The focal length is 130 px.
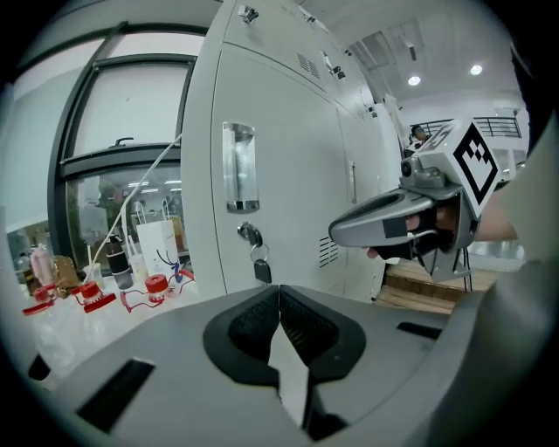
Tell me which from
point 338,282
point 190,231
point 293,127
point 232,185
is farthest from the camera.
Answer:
point 338,282

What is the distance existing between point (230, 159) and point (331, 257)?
10.40 inches

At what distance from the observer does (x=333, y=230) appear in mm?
143

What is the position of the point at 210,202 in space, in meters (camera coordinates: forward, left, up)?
(0.131, 0.073, 0.021)

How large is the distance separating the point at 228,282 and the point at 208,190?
0.357ft

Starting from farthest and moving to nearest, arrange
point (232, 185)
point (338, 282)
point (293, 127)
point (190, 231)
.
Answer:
point (338, 282) → point (293, 127) → point (232, 185) → point (190, 231)

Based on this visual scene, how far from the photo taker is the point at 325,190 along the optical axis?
0.25 m

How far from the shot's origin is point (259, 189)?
0.542 feet

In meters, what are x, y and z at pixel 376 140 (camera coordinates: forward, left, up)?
(0.487, -0.460, 0.390)

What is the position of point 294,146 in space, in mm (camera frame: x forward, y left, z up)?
(195, -25, 123)

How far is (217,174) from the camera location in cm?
13.2

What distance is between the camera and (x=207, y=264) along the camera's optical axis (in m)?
0.13

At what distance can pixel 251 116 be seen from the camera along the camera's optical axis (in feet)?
0.49

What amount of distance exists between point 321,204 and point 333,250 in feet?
0.35

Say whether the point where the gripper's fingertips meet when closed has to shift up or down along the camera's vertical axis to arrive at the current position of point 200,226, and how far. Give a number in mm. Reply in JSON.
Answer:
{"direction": "up", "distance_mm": 49}

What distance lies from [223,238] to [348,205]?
0.29 meters

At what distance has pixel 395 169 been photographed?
60.8 cm

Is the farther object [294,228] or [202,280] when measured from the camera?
[294,228]

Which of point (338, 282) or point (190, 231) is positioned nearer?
point (190, 231)

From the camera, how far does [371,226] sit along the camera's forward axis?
0.12 metres

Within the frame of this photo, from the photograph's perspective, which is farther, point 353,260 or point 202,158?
point 353,260

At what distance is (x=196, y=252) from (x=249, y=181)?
0.333 feet

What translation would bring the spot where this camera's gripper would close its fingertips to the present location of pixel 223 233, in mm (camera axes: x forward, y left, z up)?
(31, 71, 41)

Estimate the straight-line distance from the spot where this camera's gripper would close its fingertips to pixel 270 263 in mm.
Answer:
74

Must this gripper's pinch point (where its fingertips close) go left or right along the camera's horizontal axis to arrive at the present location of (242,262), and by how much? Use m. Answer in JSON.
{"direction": "left", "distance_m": 0.054}

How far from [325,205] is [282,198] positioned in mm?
105

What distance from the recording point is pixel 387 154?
2.007ft
